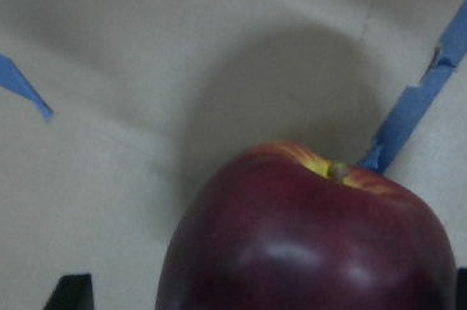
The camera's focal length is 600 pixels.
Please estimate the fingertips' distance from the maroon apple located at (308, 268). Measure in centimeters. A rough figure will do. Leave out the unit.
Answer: 3
